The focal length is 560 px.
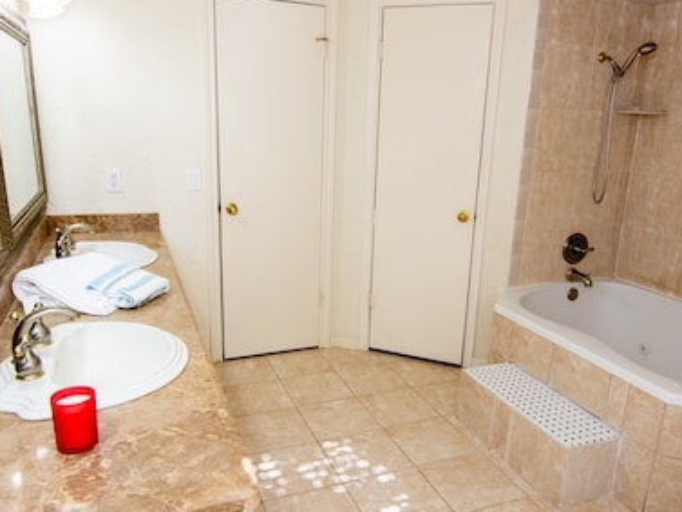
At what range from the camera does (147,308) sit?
1.82 m

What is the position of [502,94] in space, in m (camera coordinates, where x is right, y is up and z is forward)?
(0.84, 0.84, 2.93)

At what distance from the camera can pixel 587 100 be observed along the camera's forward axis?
9.70 feet

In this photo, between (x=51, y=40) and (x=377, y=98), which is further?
(x=377, y=98)

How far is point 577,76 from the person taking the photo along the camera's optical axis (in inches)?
115

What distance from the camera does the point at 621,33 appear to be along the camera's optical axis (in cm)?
295

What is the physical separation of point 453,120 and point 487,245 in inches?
27.7

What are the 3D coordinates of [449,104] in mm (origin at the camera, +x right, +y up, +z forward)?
(586, 812, 3018)

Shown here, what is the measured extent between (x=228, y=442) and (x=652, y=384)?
65.4 inches

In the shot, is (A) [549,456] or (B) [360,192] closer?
(A) [549,456]

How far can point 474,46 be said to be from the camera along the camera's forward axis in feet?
9.56

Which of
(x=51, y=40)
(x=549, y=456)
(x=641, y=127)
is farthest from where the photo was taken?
(x=641, y=127)

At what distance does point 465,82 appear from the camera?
9.75 feet

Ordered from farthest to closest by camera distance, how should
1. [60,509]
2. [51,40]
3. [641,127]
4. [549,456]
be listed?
[641,127]
[51,40]
[549,456]
[60,509]

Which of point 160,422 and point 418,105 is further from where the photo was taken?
point 418,105

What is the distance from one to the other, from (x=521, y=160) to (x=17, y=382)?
249cm

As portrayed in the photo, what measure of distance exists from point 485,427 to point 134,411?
1.75m

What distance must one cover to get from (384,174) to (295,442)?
154 cm

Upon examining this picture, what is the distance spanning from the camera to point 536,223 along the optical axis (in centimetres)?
304

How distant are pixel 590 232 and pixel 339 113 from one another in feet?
5.20

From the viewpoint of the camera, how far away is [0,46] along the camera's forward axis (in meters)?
1.96

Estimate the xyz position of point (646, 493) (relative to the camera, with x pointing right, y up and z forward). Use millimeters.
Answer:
(1139, -881, 2046)

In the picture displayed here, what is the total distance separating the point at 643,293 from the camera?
10.1 ft
